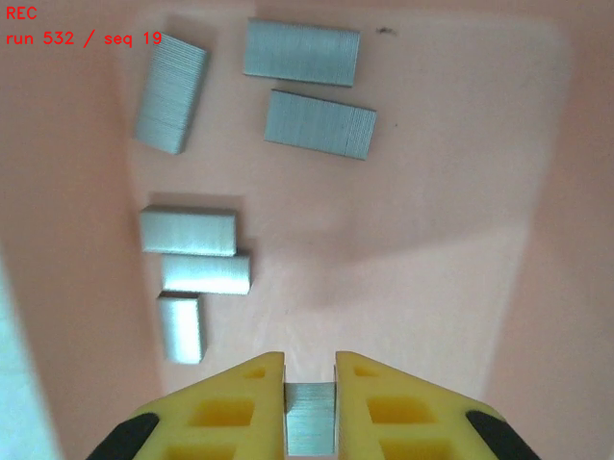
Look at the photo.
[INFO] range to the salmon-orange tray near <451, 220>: 11.1 cm.
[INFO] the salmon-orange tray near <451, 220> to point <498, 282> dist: 2.8 cm.
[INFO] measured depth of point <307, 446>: 9.9 cm.
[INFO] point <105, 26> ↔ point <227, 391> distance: 8.9 cm.
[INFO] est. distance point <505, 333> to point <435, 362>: 2.5 cm.
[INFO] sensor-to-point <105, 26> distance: 9.0 cm.
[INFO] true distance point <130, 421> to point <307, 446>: 5.4 cm.
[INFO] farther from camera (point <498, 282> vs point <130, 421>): Point <498, 282>.
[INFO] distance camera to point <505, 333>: 12.6 cm.
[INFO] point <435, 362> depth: 13.1 cm.
